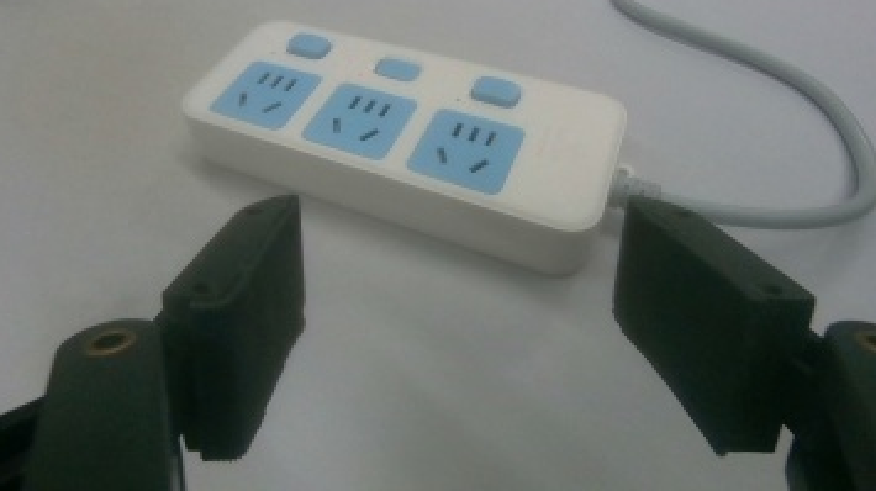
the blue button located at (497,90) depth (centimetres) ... 20.8
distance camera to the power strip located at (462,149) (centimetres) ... 19.2
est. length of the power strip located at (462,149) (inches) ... 6.5
